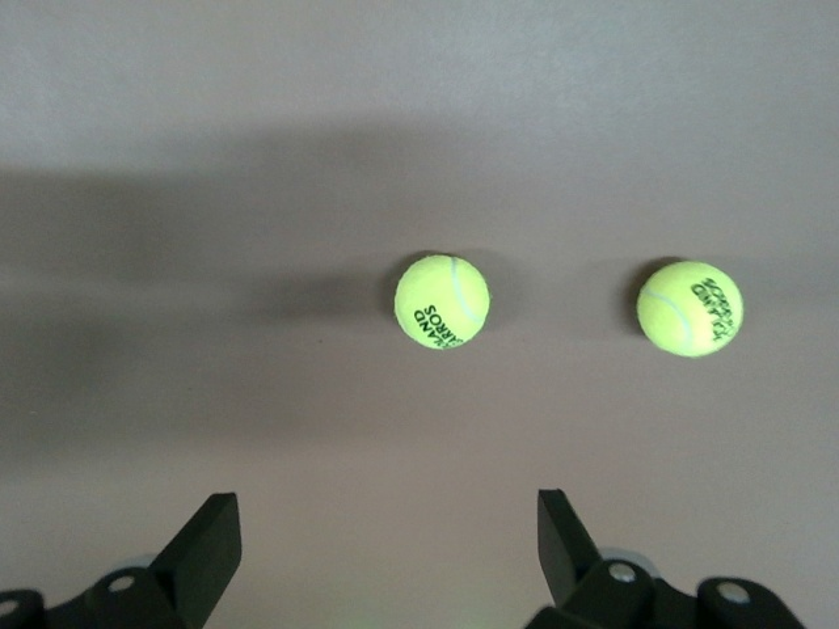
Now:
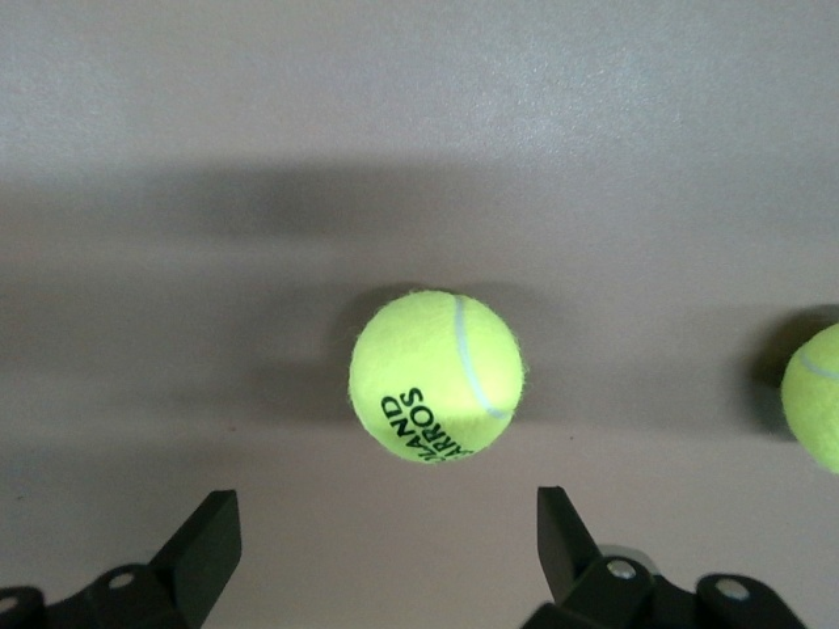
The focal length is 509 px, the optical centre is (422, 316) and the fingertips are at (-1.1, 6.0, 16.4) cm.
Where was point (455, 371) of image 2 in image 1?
[452, 298]
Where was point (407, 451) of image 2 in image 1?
[428, 340]
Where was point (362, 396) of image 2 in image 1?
[403, 311]
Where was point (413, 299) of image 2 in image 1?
[428, 260]
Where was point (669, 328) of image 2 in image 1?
[574, 271]
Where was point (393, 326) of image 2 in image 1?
[419, 274]
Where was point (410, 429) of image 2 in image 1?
[429, 327]
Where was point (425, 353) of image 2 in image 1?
[436, 288]
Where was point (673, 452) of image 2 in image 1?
[579, 347]
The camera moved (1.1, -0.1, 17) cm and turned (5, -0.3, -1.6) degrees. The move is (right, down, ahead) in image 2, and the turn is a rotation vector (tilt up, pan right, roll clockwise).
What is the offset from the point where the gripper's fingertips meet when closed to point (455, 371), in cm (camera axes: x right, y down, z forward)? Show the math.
Match in image 1: (452, 298)
Lens distortion: small
With the camera's turn undone = (452, 298) rotated by (-5, 0.3, 1.6) degrees = (455, 343)
Disparity in y = 343 - 371 = -28 px
Pixels from centre = 343 - 316 = 27 px
Depth = (focal length · move down - pixels from centre · move ahead) / disparity = (509 · (-0.1) - 27 · 17) / (-28) = (-50.9 - 459) / (-28) = -509.9 / (-28) = 18.2 cm
Right of the camera = (x - centre x) · depth / focal length = (455 - 422) · 18.2 / 509 = 1.2 cm
Down from the camera = (y - centre y) · depth / focal length = (371 - 316) · 18.2 / 509 = 2.0 cm
From the fingertips = (right, down, depth) - fingertips = (1.2, 2.0, 18.2) - (-1.1, 6.0, 16.4) = (2.3, -4.0, 1.8) cm
If I closed now, would that point be between the fingertips? no
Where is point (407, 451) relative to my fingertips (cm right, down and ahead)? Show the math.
Match in image 1: (428, 340)
Lens distortion: small
With the camera's turn undone = (428, 340) rotated by (-5, 0.3, 1.6) degrees = (429, 385)
Disparity in y = 385 - 451 = -66 px
Pixels from centre = 385 - 316 = 69 px
Depth = (focal length · move down - pixels from centre · move ahead) / disparity = (509 · (-0.1) - 69 · 17) / (-66) = (-50.9 - 1173) / (-66) = -1223.9 / (-66) = 18.5 cm
Right of the camera = (x - centre x) · depth / focal length = (407 - 422) · 18.5 / 509 = -0.5 cm
Down from the camera = (y - centre y) · depth / focal length = (451 - 316) · 18.5 / 509 = 4.9 cm
From the fingertips = (right, down, depth) - fingertips = (-0.5, 4.9, 18.5) - (-1.1, 6.0, 16.4) = (0.6, -1.1, 2.1) cm
If I closed now, would that point be between the fingertips? no
